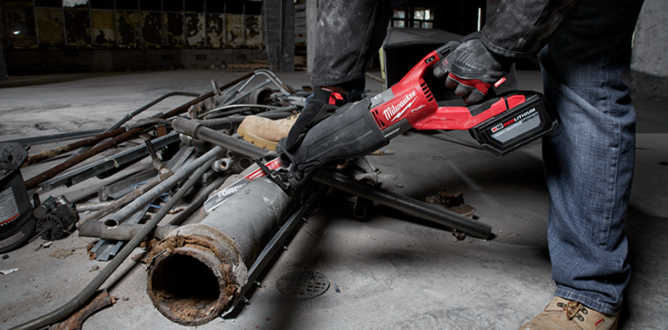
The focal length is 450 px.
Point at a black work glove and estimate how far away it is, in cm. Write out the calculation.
Pixel: (471, 69)
Edges: (434, 67), (509, 71)
Apparent size = sqrt((509 - 434)^2 + (71 - 67)^2) = 75 px
Actual size ≈ 11.7 cm
Depth = focal length * actual size / apparent size = 450 * 11.7 / 75 = 70.2 cm
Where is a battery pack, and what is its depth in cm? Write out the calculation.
Pixel: (516, 126)
Edges: (479, 142), (551, 110)
Apparent size = sqrt((551 - 479)^2 + (142 - 110)^2) = 79 px
Actual size ≈ 12.6 cm
Depth = focal length * actual size / apparent size = 450 * 12.6 / 79 = 71.8 cm
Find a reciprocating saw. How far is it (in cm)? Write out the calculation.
Pixel: (420, 113)
Edges: (279, 143), (545, 104)
Apparent size = sqrt((545 - 279)^2 + (143 - 104)^2) = 269 px
Actual size ≈ 46.4 cm
Depth = focal length * actual size / apparent size = 450 * 46.4 / 269 = 77.6 cm
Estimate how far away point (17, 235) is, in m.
0.989
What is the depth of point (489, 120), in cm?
74.0
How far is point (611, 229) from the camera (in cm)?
69.2
